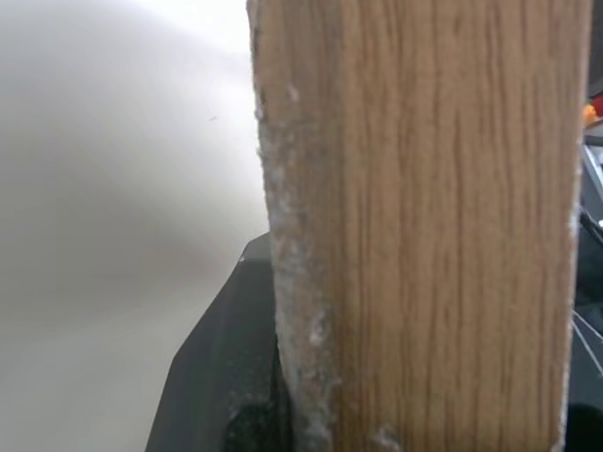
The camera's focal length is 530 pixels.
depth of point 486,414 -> It's 5.9 centimetres away.
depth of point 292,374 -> It's 6.1 centimetres away.
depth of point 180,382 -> It's 6.3 centimetres away.
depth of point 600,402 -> It's 6.3 centimetres away.
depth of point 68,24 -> It's 16.2 centimetres away.
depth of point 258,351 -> It's 6.5 centimetres away.
